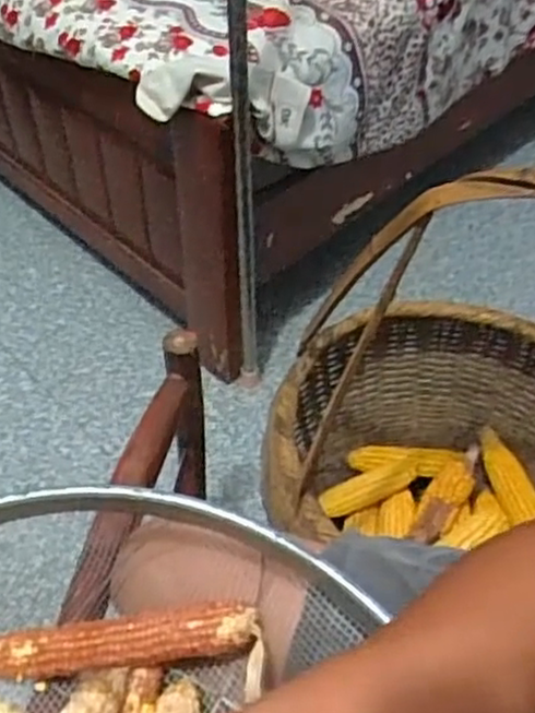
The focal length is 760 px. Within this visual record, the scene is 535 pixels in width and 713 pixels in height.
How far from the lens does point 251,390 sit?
117.0 centimetres

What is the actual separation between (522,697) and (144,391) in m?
0.865

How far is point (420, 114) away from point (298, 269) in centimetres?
30.5

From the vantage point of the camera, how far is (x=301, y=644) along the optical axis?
50.1 centimetres

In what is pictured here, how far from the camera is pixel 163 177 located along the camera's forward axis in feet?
3.289

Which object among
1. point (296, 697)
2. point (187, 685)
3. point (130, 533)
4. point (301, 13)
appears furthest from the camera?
point (301, 13)

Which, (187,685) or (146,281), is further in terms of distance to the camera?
(146,281)

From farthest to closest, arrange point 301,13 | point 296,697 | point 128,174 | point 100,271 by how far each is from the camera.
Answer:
point 100,271 > point 128,174 > point 301,13 > point 296,697

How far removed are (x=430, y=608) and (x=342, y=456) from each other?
0.617 metres

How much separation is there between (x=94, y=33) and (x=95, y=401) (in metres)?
0.540

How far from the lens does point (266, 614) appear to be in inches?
21.18

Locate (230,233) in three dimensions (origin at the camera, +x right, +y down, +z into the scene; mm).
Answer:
(-49, -165, 1006)

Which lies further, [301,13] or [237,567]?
[301,13]

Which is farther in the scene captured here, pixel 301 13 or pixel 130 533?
pixel 301 13

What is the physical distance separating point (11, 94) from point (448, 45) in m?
0.721

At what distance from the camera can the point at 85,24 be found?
93.6cm

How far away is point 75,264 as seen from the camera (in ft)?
4.511

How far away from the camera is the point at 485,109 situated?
1324mm

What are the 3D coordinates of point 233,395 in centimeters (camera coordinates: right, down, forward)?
(-5.4, 5.9, 116.5)

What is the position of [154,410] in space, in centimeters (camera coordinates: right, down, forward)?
(-10.7, 5.0, 71.3)

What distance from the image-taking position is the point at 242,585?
1.763ft

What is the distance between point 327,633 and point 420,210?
0.981 feet

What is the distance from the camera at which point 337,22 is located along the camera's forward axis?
3.145ft
